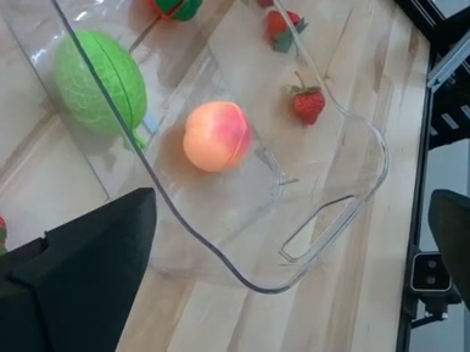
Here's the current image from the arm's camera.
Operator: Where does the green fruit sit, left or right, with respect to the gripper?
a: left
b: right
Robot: a
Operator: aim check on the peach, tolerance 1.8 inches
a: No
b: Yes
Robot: a
